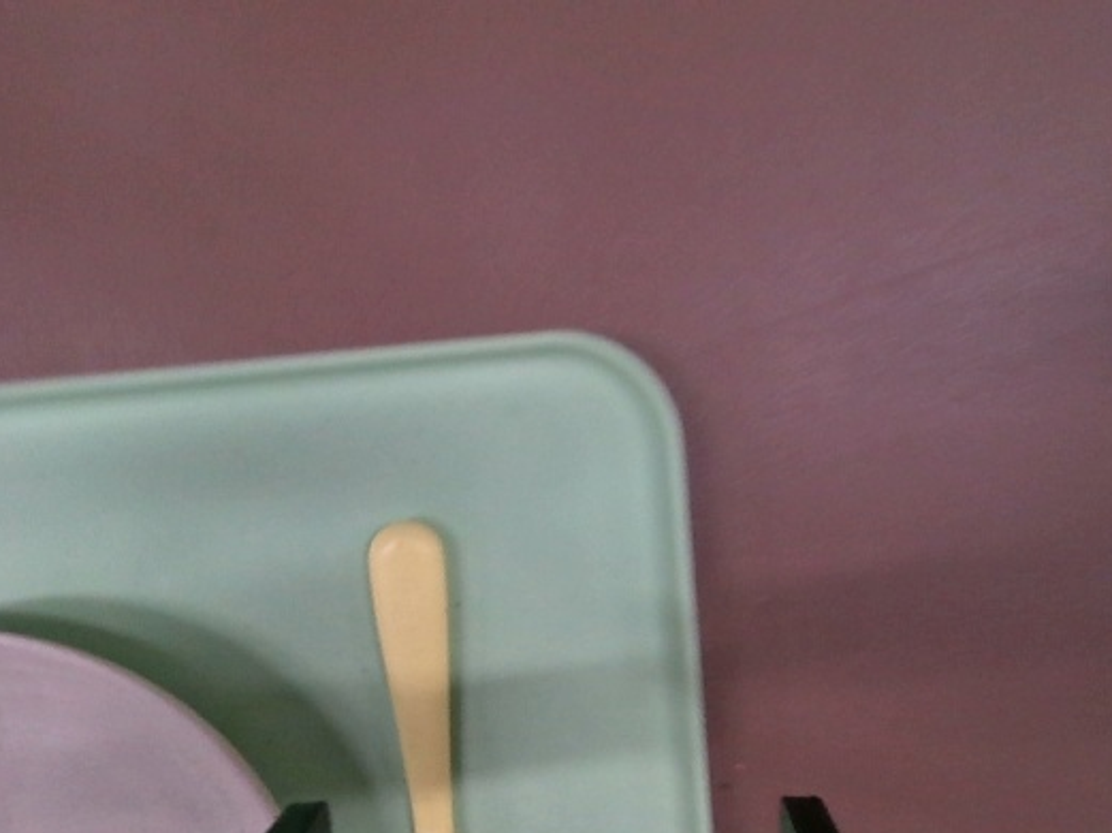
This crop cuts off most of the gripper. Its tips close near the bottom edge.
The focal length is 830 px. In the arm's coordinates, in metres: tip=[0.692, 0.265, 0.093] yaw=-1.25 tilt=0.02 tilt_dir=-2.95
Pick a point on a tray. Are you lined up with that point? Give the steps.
Tray: pixel (171, 524)
Spot straight below the gripper: (573, 672)
Offset right in the image ≈ -0.117 m
Offset up in the image ≈ 0.047 m
Image right, in the arm's axes = (cos(yaw), sin(yaw)) = (cos(-1.25), sin(-1.25)) = (0.315, -0.949)
Image up, in the arm's axes = (-sin(yaw), cos(yaw)) = (0.949, 0.315)
Move = offset right × image right + offset up × image up = -0.117 × (0.315, -0.949) + 0.047 × (0.949, 0.315) = (0.008, 0.126) m
New position = tip + move = (0.692, 0.265) + (0.008, 0.126) = (0.700, 0.391) m
Length of the move = √(0.008² + 0.126²) = 0.126 m
Lined up (within 0.02 m)? 0.126 ≥ 0.02, so no
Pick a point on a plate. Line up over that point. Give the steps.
Plate: pixel (90, 806)
Spot straight below the gripper: (573, 672)
Offset right in the image ≈ -0.149 m
Offset up in the image ≈ -0.039 m
Image right, in the arm's axes = (cos(yaw), sin(yaw)) = (cos(-1.25), sin(-1.25)) = (0.315, -0.949)
Image up, in the arm's axes = (-sin(yaw), cos(yaw)) = (0.949, 0.315)
Move = offset right × image right + offset up × image up = -0.149 × (0.315, -0.949) + (-0.039) × (0.949, 0.315) = (-0.084, 0.129) m
New position = tip + move = (0.692, 0.265) + (-0.084, 0.129) = (0.608, 0.394) m
Length of the move = √((-0.084)² + 0.129²) = 0.154 m
Lined up to begin with (within 0.02 m)? 0.154 ≥ 0.02, so no
